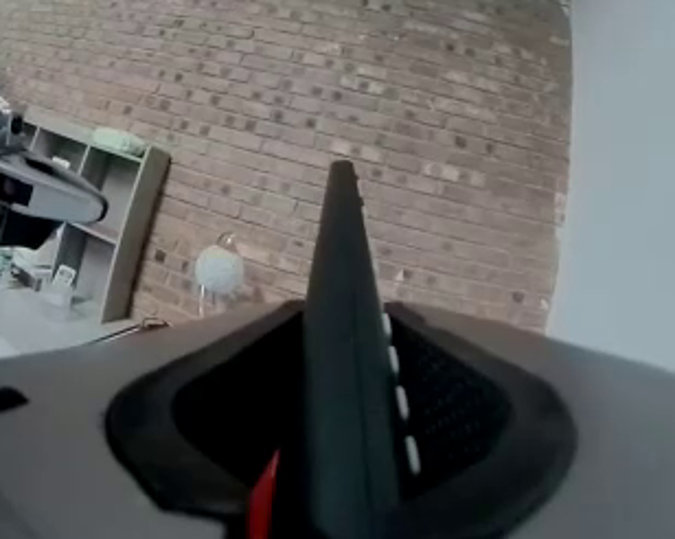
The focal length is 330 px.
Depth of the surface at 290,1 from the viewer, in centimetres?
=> around 99.9 cm
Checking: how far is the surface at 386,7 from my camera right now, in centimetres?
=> around 98.4 cm
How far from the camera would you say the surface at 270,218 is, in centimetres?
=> around 109.7 cm
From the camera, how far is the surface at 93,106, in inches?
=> around 43.0 in
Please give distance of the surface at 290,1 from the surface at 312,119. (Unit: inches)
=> around 21.1 in
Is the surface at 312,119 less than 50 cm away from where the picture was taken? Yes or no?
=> no
